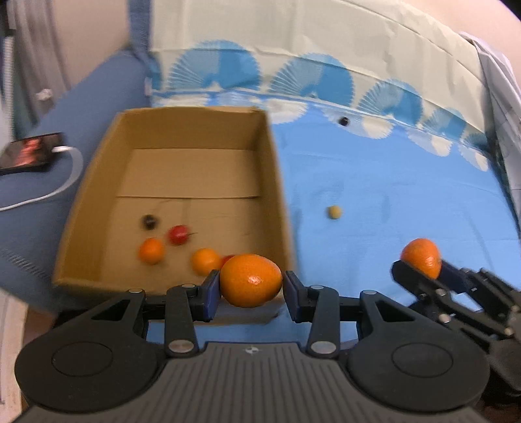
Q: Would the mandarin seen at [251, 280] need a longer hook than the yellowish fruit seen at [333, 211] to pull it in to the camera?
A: no
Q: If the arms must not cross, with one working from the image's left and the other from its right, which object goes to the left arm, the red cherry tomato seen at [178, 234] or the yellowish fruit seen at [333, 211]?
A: the red cherry tomato
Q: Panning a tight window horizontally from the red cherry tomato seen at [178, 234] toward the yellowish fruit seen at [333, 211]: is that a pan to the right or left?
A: right
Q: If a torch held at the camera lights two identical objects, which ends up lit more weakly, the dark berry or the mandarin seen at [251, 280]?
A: the dark berry
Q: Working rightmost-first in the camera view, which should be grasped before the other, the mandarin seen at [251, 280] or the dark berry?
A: the mandarin
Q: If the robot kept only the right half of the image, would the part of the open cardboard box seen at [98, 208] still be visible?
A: no
